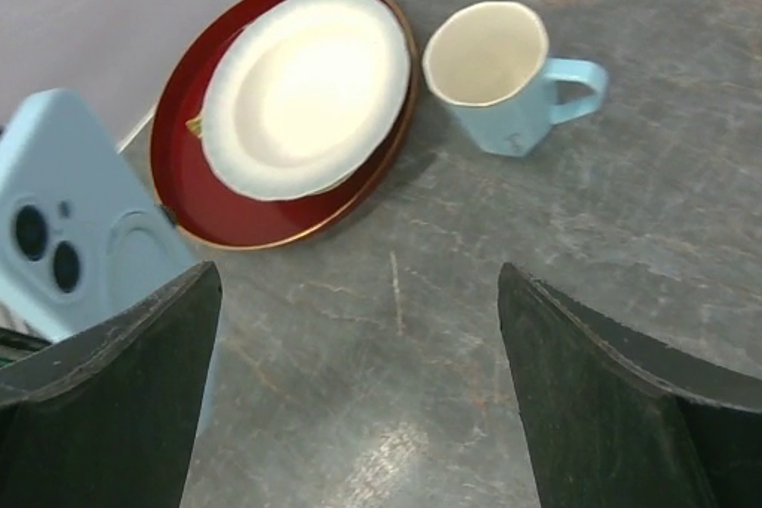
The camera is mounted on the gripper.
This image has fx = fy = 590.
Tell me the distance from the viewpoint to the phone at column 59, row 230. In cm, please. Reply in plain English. Close to 18.3cm.
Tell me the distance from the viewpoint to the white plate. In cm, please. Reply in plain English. Close to 54.3cm.
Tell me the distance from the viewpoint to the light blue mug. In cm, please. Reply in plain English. Close to 41.0cm.
